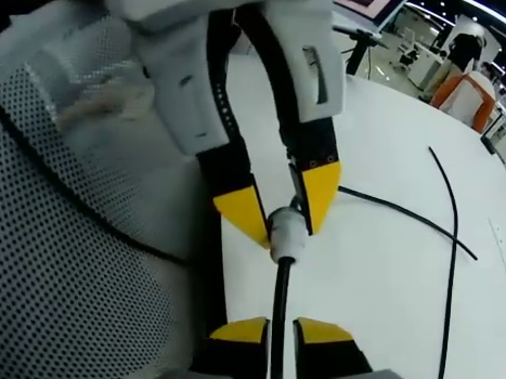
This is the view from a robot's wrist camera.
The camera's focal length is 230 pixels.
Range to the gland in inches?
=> approx. 4.7 inches
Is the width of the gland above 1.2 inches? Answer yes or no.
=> no
